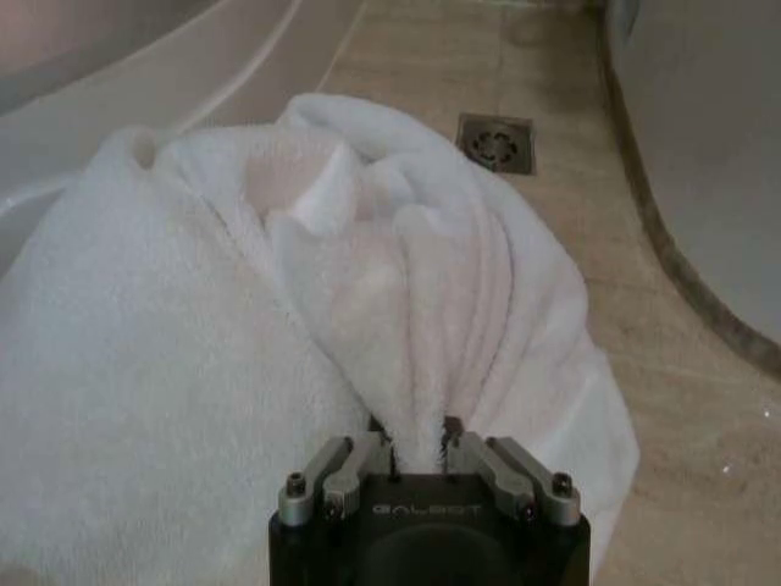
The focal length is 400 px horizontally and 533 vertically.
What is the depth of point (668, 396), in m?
0.33
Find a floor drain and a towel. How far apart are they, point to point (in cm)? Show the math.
Floor drain: pixel (494, 141), depth ≈ 51.0 cm
Towel: pixel (193, 324), depth ≈ 19.1 cm
Gap in the image plane ≈ 27.8 cm
Depth gap = 51.0 − 19.1 = 31.9 cm
Distance = √(gap in the image plane² + depth gap²) = √(27.8² + 31.9²) = 42.3 cm
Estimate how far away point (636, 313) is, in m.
0.37
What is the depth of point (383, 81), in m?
0.58
